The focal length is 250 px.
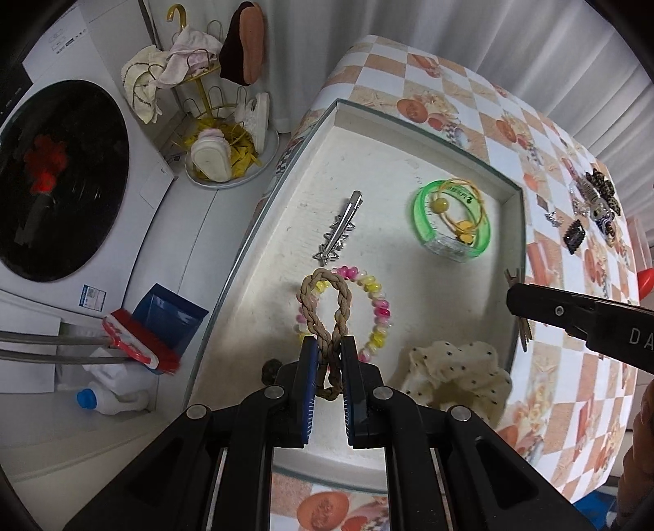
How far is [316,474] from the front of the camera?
13.1 cm

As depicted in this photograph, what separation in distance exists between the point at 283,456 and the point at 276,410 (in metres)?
0.105

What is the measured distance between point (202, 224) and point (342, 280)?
2.712 feet

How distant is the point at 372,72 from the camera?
0.274m

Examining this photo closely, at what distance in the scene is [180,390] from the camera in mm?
677

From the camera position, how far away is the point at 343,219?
0.194 meters

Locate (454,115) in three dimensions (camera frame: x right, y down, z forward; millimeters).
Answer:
(174, -229, 266)

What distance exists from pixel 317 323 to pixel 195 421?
0.267 ft

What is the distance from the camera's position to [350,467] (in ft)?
0.496

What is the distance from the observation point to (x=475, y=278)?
0.200 metres

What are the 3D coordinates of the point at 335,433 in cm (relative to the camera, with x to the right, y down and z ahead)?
(0.4, 11.2, 15.9)

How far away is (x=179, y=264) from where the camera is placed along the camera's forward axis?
75.6cm

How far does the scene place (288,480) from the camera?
14.9 centimetres

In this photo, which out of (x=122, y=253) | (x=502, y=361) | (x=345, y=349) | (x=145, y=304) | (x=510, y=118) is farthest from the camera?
(x=145, y=304)

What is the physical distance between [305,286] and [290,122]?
944 millimetres

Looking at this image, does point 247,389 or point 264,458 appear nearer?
point 264,458

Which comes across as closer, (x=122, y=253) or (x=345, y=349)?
(x=345, y=349)

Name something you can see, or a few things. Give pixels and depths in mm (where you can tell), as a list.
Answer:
- pink-and-yellow bead bracelet (378,304)
- silver clip (341,233): 192 mm
- white tray (409,134): 208 mm
- yellow elastic (464,206): 216 mm
- washing machine (53,179)
- tan braided hair tie (325,302)
